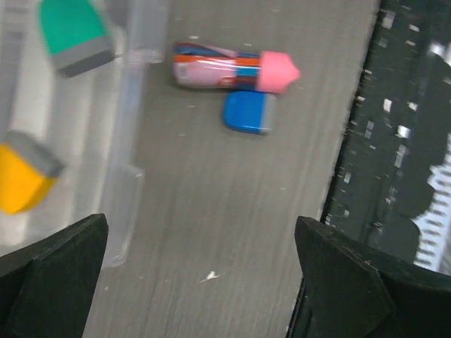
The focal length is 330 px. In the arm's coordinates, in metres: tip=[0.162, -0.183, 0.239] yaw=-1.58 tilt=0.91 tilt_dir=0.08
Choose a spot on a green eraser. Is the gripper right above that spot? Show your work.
Green eraser: at (75, 31)
Where the gripper would land: (224, 203)
Error right in the image: about -0.093 m
Error up in the image: about 0.123 m
Image right, in the arm's axes = (cos(yaw), sin(yaw)) = (cos(-1.58), sin(-1.58)) = (-0.009, -1.000)
Image up, in the arm's axes = (-sin(yaw), cos(yaw)) = (1.000, -0.009)
Move = error right * image right + error up * image up = -0.093 * (-0.009, -1.000) + 0.123 * (1.000, -0.009) = (0.124, 0.092) m
Target = tip + move = (0.162, -0.183) + (0.124, 0.092) = (0.286, -0.091) m
Distance to move = sqrt(0.124^2 + 0.092^2) = 0.154 m
Lined up (within 0.02 m)? 0.154 >= 0.02, so no
